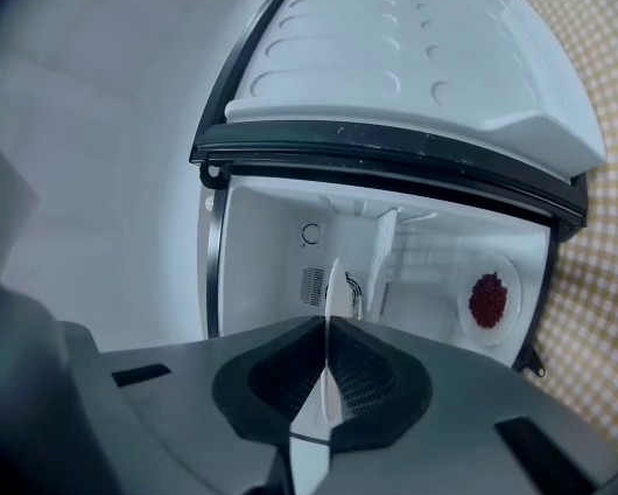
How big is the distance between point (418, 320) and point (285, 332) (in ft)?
1.29

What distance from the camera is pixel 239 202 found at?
220 mm

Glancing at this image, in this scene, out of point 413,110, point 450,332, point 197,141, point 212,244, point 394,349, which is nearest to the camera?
point 394,349

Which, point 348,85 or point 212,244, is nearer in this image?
point 348,85

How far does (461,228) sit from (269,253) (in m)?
0.33

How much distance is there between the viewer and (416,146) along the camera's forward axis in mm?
101

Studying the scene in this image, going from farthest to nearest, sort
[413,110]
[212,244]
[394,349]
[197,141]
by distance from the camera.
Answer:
[212,244]
[197,141]
[413,110]
[394,349]

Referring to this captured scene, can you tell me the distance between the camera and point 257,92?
5.48 inches

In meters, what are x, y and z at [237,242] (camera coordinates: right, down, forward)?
(-0.099, -0.006, 0.237)

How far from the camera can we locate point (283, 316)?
0.42 m

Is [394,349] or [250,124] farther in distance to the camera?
[250,124]

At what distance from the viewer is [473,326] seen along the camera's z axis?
8.52 inches

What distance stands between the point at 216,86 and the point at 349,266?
1.240 feet

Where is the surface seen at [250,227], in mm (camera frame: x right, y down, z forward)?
(-87, -29, 254)

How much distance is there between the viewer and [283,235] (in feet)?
1.18

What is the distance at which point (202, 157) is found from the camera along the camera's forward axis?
0.16 metres

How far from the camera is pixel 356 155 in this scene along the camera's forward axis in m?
0.12

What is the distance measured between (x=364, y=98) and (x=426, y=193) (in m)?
0.11

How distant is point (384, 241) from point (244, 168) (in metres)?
0.20

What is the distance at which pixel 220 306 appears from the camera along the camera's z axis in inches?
9.09

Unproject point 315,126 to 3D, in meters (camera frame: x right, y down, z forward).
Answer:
(0.003, -0.095, 0.122)

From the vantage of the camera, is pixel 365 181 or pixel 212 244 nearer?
pixel 365 181

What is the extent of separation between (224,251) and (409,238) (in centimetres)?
34.7
